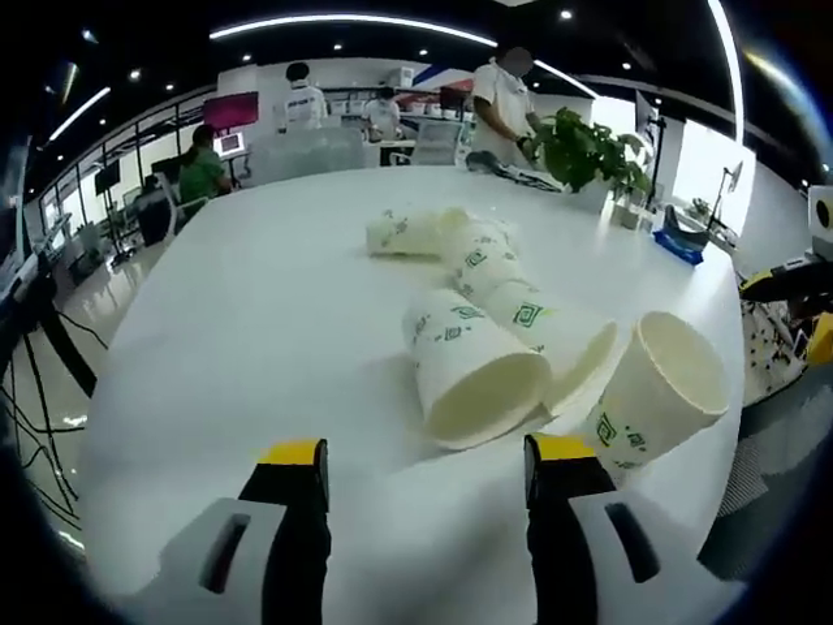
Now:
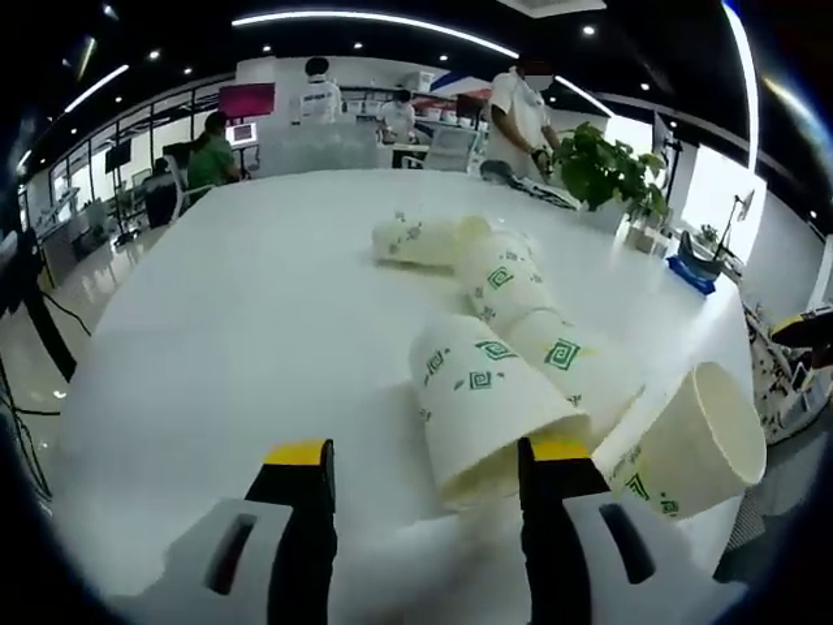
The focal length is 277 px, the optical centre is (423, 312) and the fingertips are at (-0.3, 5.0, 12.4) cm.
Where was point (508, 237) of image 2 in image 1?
[484, 224]
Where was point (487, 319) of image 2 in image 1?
[467, 294]
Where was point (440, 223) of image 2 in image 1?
[426, 216]
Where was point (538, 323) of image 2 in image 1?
[507, 292]
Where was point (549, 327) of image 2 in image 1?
[517, 294]
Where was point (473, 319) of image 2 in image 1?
[450, 291]
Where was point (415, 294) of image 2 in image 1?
[406, 281]
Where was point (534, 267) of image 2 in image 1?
[507, 247]
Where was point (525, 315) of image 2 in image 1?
[497, 287]
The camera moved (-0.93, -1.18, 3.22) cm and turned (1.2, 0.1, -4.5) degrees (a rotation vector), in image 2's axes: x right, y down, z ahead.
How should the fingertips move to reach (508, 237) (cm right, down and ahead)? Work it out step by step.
In image 1: (484, 224)
Lens distortion: too large to triangulate
Depth by eye ~ 22.4 cm
Right of the camera ~ 7.3 cm
Down from the camera ~ -6.5 cm
From the fingertips = (right, down, depth) - fingertips = (7.3, -6.5, 22.4) - (-0.3, 5.0, 12.4) = (7.6, -11.5, 10.0) cm
Between the fingers? no
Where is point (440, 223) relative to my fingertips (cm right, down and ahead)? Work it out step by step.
In image 1: (426, 216)
Lens distortion: small
Corrected for the turn = (426, 216) rotated by (-1.2, -0.1, 4.5) degrees = (433, 223)
Parallax in x = 433 - 440 = -7 px, too small to triangulate
Depth by eye ~ 26.7 cm
Right of the camera ~ 1.7 cm
Down from the camera ~ -9.0 cm
From the fingertips = (right, down, depth) - fingertips = (1.7, -9.0, 26.7) - (-0.3, 5.0, 12.4) = (2.0, -14.0, 14.3) cm
Between the fingers? no
